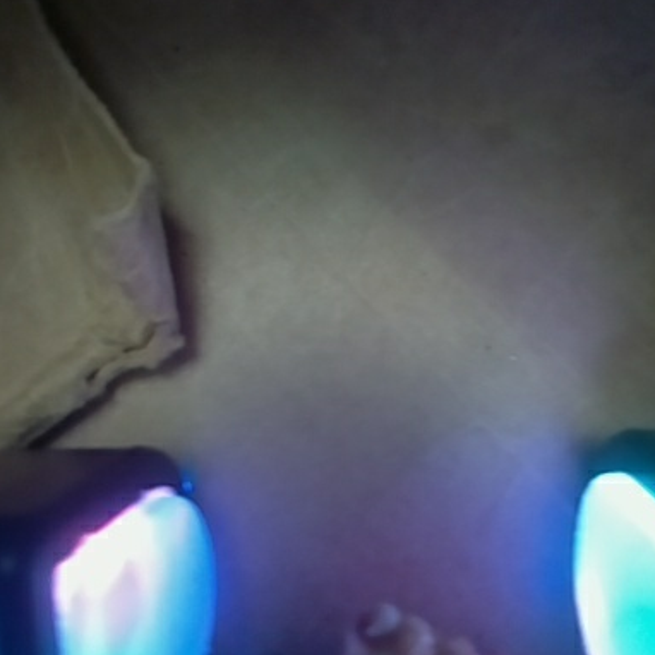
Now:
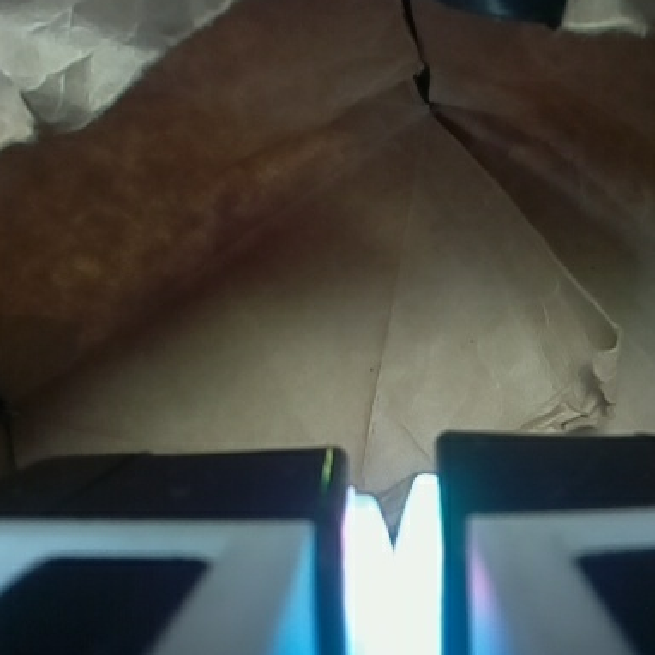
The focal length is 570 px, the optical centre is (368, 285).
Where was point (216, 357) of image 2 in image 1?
out of view
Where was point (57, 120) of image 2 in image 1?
out of view
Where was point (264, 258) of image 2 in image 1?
out of view
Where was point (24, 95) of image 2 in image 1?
out of view
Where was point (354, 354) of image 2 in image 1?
out of view
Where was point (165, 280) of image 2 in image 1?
out of view
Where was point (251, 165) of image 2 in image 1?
out of view
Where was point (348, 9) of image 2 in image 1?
out of view
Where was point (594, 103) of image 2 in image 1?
out of view
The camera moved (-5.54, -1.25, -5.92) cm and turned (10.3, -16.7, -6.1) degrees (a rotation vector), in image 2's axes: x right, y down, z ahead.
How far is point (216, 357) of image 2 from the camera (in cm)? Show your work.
Match in image 1: out of view, so can't triangulate
Depth by eye ≈ 15.2 cm
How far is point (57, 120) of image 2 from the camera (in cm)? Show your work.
Match in image 1: out of view, so can't triangulate
Depth by eye ≈ 6.8 cm
